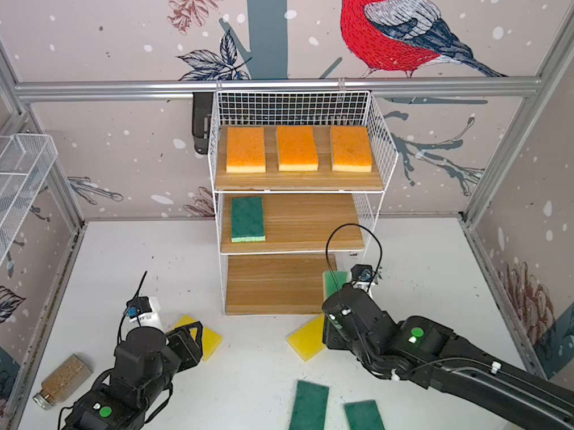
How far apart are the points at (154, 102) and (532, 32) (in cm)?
84.9
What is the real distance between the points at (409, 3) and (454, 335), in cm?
69.5
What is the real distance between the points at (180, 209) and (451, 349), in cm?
91.3
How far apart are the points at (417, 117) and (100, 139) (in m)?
0.814
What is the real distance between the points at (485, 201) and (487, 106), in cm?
30.7
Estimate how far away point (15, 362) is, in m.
0.973
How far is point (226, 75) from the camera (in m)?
0.961
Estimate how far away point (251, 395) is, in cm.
89.4
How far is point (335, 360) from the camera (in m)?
0.950
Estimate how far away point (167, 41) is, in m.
0.892
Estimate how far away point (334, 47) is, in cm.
91.3
